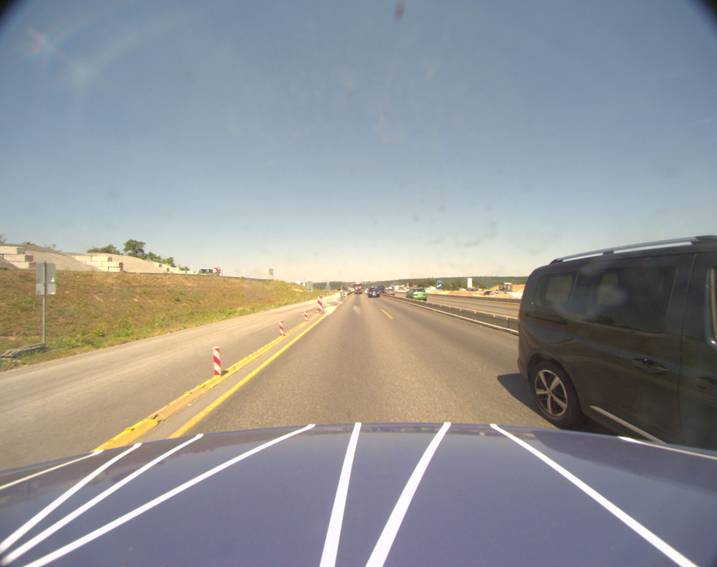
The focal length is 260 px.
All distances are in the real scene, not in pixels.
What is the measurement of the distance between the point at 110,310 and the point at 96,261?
998 inches

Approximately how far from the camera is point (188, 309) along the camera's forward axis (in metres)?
18.3

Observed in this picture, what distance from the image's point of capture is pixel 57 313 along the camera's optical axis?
35.4 feet

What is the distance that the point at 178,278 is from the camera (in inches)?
895

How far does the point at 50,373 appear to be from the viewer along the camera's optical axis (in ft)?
19.4

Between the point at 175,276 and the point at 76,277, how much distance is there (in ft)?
28.5

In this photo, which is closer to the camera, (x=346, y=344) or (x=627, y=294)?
(x=627, y=294)

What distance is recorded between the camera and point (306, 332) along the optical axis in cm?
1044

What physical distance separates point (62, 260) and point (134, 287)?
19167 millimetres

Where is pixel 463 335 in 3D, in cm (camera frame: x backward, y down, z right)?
(-880, 175, 353)

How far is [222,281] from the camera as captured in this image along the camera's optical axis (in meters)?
30.1

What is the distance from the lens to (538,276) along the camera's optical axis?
3.41m

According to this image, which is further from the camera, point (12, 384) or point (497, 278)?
point (12, 384)

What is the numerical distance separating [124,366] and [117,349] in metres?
3.85

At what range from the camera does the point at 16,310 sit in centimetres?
986

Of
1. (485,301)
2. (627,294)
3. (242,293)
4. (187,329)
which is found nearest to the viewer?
(627,294)

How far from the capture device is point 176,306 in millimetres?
17774

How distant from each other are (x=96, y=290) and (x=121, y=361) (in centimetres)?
1103

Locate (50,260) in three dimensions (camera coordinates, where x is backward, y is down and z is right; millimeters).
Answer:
(-25958, -2248, -30299)

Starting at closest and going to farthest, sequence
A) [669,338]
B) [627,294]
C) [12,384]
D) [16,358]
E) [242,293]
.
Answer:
[627,294], [669,338], [12,384], [16,358], [242,293]

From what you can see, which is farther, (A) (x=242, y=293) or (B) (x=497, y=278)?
(A) (x=242, y=293)

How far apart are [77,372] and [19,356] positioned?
3.38 metres

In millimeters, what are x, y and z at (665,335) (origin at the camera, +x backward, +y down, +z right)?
(-2845, 567, 3327)
